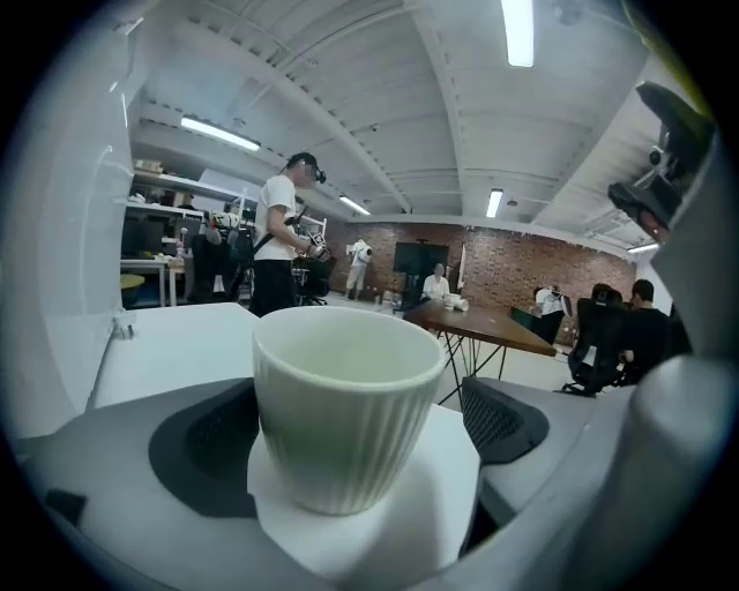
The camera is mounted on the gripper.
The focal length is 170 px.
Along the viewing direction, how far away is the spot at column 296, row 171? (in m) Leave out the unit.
1.01
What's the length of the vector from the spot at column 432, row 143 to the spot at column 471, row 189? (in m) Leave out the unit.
1.51
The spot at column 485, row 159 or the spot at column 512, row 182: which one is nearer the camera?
spot at column 485, row 159
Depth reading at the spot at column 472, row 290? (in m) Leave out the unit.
4.03
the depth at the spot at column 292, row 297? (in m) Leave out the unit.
1.06
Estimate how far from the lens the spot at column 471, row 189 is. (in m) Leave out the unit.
2.98
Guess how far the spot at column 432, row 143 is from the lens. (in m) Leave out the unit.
2.02
